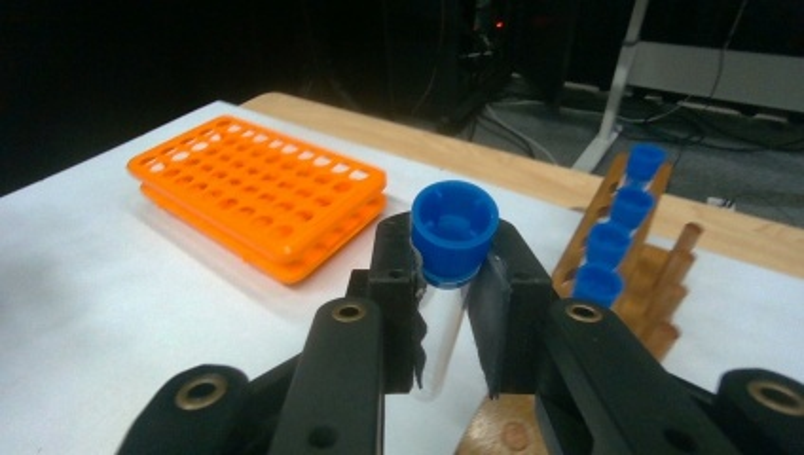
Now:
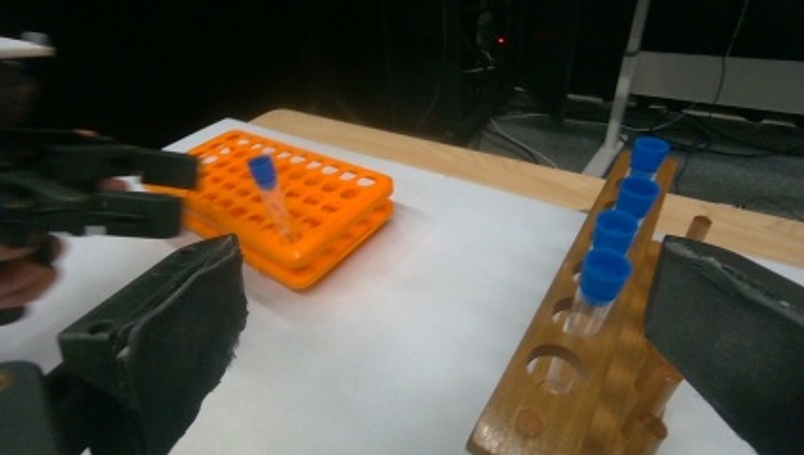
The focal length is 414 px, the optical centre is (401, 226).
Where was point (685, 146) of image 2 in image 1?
[678, 139]
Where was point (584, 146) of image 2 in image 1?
[579, 136]
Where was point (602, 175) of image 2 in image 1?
[595, 166]
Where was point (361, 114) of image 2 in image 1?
[355, 97]
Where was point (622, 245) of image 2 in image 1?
[615, 259]
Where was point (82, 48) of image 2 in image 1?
[66, 21]
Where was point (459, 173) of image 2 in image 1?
[454, 166]
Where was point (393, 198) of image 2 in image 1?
[386, 191]
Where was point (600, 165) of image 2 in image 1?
[594, 154]
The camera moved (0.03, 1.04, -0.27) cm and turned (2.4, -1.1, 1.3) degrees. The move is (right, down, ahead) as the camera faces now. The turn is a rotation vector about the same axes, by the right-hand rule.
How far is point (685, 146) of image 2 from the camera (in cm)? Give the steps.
Match in image 1: (678, 139)
Lens distortion: small
With the camera's turn undone = (678, 139) rotated by (-2.4, 1.1, -1.3) degrees = (685, 150)
Disparity in y = 150 - 146 = 4 px, too small to triangulate
Depth by eye ~ 162.1 cm
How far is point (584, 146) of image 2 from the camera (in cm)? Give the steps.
Match in image 1: (579, 136)
Lens distortion: small
With the camera's turn undone = (579, 136) rotated by (-2.4, 1.1, -1.3) degrees = (585, 149)
Disparity in y = 149 - 146 = 3 px, too small to triangulate
Depth by eye ~ 172.7 cm
